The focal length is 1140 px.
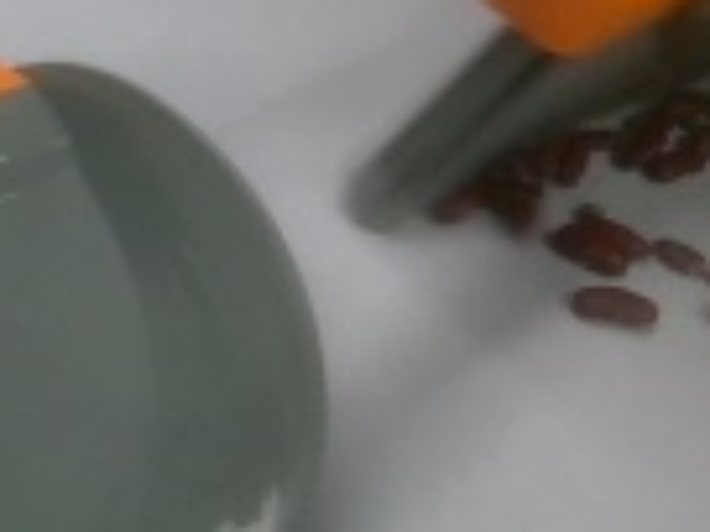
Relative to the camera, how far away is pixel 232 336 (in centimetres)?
21.7

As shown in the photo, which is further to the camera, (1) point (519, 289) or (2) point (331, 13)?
(2) point (331, 13)

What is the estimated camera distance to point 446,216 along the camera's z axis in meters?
0.259

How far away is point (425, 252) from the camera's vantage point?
249mm

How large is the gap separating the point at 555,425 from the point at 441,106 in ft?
0.227

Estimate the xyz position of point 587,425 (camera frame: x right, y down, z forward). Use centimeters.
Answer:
(4.3, 3.0, 22.6)

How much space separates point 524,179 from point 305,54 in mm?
65

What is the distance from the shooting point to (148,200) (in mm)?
230

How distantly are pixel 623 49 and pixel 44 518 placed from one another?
14.5cm

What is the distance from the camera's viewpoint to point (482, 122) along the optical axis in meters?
0.242

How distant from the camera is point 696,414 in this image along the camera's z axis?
236 millimetres

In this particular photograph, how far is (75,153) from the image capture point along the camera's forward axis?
23.4 centimetres

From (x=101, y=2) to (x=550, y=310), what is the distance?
0.448 ft

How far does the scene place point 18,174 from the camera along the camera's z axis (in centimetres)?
22.7

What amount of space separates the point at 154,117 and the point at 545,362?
92 mm

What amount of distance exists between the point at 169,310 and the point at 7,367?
0.034m

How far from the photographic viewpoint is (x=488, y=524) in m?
0.204

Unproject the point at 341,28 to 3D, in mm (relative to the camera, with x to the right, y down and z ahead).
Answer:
(-4, -64, 302)

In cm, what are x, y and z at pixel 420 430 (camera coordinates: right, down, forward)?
(1.1, 3.0, 21.5)
